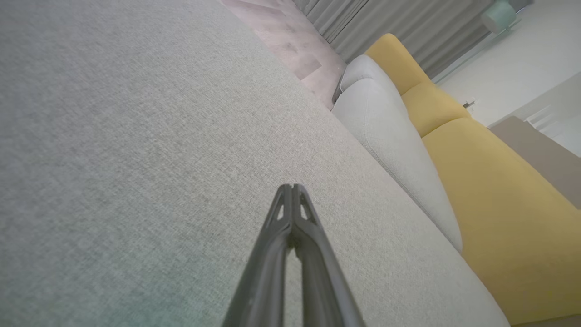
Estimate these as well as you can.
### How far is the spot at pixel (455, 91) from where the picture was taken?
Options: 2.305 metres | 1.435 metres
2.305 metres

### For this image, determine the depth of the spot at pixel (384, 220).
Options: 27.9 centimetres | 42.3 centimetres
27.9 centimetres

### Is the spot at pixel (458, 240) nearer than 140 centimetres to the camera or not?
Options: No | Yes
Yes

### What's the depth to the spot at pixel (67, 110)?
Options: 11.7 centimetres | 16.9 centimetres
11.7 centimetres

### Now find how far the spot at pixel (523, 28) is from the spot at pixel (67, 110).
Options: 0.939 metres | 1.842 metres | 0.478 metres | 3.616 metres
3.616 metres

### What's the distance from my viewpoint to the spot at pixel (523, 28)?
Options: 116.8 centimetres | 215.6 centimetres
215.6 centimetres

